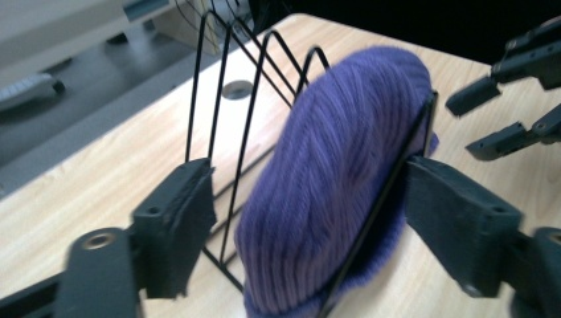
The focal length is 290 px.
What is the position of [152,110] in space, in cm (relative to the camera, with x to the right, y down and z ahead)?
(-18.4, -7.0, 41.3)

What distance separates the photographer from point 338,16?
1366 millimetres

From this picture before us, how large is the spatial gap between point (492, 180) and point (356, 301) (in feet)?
0.63

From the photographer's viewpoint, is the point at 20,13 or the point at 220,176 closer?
the point at 220,176

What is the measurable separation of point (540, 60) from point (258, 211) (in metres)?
0.25

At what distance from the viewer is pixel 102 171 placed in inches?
13.60

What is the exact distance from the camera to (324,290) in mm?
185

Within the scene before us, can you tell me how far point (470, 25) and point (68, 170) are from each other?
4.073 ft

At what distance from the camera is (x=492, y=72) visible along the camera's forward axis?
242mm

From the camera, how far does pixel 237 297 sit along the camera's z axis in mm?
243

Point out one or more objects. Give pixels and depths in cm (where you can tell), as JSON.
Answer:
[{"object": "rack wire", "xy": [216, 107]}, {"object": "beanie", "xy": [338, 179], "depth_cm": 12.6}]

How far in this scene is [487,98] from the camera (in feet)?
0.83

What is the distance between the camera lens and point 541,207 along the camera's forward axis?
0.887 ft

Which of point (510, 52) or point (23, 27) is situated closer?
point (510, 52)

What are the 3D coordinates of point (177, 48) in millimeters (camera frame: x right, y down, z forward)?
(-603, -650, 1678)

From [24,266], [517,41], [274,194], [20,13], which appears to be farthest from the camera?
[20,13]

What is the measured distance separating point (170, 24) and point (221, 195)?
67.27 inches

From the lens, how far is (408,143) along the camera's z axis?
0.424ft
